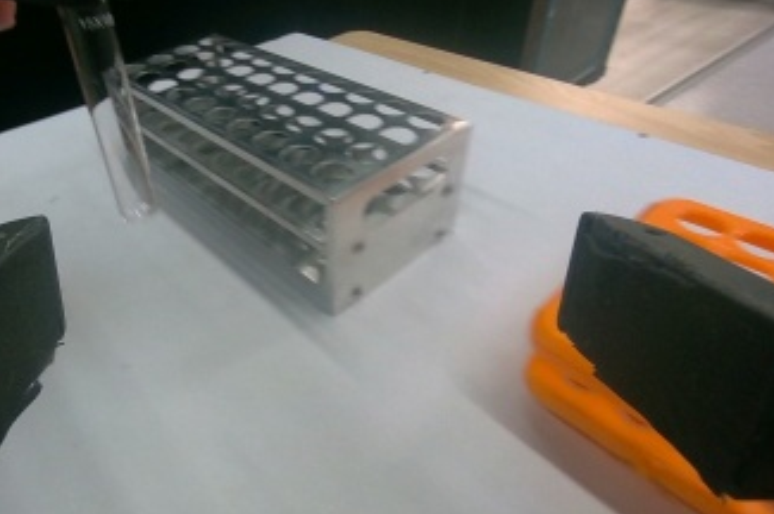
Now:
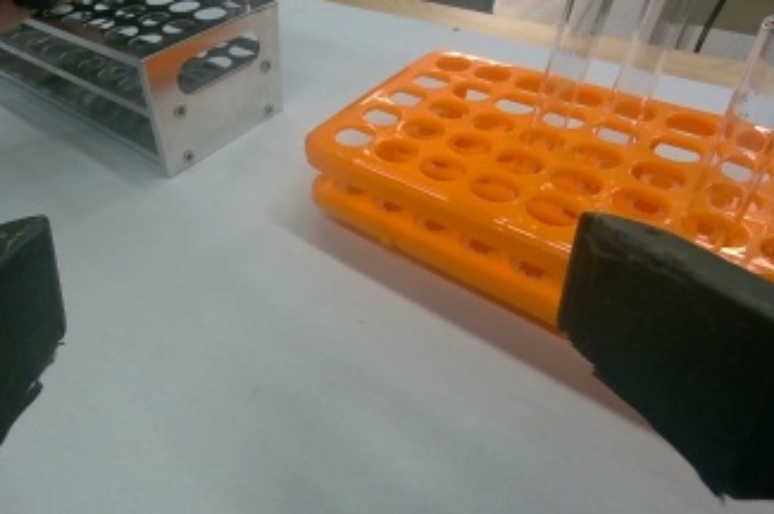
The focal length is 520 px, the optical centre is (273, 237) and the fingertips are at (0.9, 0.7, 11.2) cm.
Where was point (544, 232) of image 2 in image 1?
out of view
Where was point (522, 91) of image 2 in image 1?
out of view
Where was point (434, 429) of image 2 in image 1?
out of view
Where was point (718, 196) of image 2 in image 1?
out of view
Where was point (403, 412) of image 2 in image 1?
out of view
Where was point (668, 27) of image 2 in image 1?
out of view
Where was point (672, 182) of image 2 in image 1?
out of view
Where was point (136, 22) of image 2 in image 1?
[314, 140]
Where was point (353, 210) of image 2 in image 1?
[585, 414]
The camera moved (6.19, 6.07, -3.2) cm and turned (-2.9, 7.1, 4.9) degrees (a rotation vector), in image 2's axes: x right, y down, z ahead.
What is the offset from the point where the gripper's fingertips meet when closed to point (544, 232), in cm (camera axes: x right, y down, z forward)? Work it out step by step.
Same point in image 1: out of view, so can't triangulate
Depth ≈ 18.1 cm
Right of the camera = (x - centre x) · depth / focal length = (544 - 273) · 18.1 / 520 = 9.4 cm
Down from the camera = (y - centre y) · depth / focal length = (232 - 237) · 18.1 / 520 = -0.2 cm
Offset = (right, down, depth) - fingertips = (9.4, -0.2, 18.1) - (0.9, 0.7, 11.2) = (8.5, -0.9, 6.9) cm
Between the fingers? no
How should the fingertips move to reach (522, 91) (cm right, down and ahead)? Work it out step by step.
Same point in image 1: out of view, so can't triangulate
Depth ≈ 25.2 cm
Right of the camera = (x - centre x) · depth / focal length = (522 - 273) · 25.2 / 520 = 12.1 cm
Down from the camera = (y - centre y) · depth / focal length = (91 - 237) · 25.2 / 520 = -7.1 cm
Offset = (right, down, depth) - fingertips = (12.1, -7.1, 25.2) - (0.9, 0.7, 11.2) = (11.2, -7.8, 14.0) cm
Between the fingers? no
